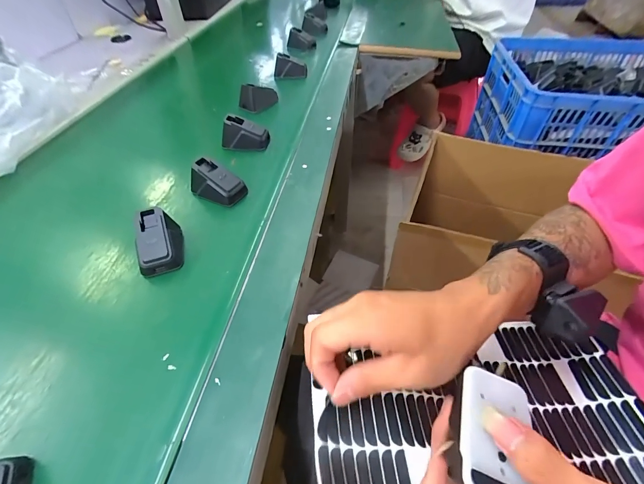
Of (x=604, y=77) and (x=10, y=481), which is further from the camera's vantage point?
(x=604, y=77)

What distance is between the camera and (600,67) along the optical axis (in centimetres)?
89.0

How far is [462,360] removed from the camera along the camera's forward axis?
0.733ft

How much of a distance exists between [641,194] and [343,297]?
32.83 inches

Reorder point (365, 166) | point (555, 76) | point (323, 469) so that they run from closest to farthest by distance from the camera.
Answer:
point (323, 469) < point (555, 76) < point (365, 166)

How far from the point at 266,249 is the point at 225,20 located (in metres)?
1.162

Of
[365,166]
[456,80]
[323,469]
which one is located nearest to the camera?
[323,469]

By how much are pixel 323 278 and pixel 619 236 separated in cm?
90.9

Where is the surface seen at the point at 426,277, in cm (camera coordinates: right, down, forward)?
(19.6, 6.7, 61.5)

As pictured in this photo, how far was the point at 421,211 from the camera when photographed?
0.953 m

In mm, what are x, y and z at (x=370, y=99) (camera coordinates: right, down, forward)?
(130, -384, 882)

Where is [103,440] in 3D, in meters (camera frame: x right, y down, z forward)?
(-0.162, 0.147, 0.242)

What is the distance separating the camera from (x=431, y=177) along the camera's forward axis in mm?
878

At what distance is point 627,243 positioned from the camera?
0.978 ft

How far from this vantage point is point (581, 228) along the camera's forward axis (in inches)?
11.97

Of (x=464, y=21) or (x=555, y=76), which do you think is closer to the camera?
(x=555, y=76)

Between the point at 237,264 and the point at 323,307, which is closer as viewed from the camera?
the point at 237,264

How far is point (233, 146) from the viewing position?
494 millimetres

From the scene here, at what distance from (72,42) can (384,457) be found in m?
1.230

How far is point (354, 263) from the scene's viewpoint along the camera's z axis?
1191 mm

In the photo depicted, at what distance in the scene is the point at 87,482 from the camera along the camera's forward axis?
230mm

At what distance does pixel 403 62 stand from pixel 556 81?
1.263ft

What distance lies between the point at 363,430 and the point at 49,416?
0.233m
